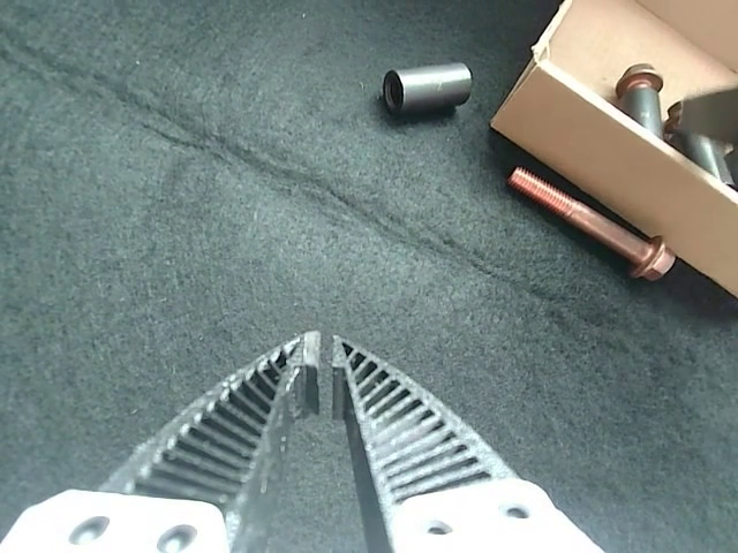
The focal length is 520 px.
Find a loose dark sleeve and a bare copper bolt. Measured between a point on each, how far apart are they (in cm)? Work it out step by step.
Loose dark sleeve: at (427, 88), depth ≈ 21.5 cm
Bare copper bolt: at (588, 222), depth ≈ 22.3 cm
Difference across the image ≈ 8.8 cm
Depth difference = 22.3 - 21.5 = 0.8 cm
Total distance = √(difference across the image² + depth difference²) = √(8.8² + 0.8²) = 8.8 cm
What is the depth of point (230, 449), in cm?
8.9
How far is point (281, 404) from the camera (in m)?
0.104
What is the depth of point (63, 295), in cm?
16.7
